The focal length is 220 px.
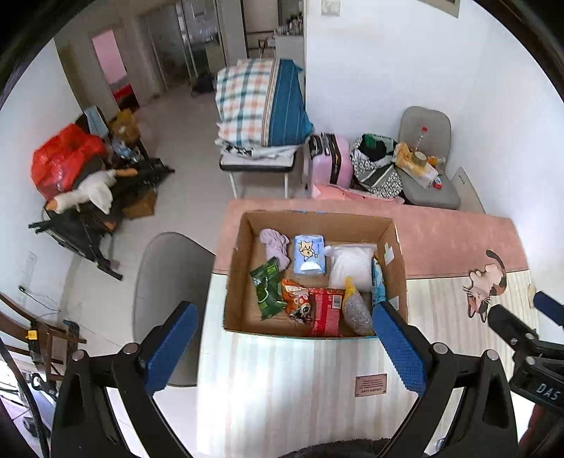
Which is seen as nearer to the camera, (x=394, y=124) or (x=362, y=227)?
(x=362, y=227)

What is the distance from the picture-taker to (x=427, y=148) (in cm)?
102.7

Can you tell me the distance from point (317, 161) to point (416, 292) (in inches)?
32.63

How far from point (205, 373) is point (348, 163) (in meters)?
1.086

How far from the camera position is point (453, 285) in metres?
0.461

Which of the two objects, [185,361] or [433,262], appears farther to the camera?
[433,262]

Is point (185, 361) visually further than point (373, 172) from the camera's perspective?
No

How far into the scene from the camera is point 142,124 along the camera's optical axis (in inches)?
98.88

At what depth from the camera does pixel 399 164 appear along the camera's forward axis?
1.072m

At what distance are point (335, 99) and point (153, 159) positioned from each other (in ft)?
5.080

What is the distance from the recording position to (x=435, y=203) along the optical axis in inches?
38.56

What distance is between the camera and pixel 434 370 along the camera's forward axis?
0.056 meters

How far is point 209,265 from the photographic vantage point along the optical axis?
603mm

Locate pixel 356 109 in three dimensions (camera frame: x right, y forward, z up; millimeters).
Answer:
(417, 1028, 749)

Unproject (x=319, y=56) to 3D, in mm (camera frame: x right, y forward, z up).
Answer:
(177, 786, 920)

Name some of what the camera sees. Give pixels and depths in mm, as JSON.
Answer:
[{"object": "blue tissue pack", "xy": [309, 255], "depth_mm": 491}, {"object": "red snack bag", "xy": [326, 310], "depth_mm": 414}, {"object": "green packet", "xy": [267, 294], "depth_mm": 415}, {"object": "cardboard box", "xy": [243, 247], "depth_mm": 471}, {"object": "orange snack bag", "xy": [297, 305], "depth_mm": 422}, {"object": "silver scourer", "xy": [357, 310], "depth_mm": 394}]

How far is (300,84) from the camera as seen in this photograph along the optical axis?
1.033 m

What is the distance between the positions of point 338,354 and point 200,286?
15.40 inches
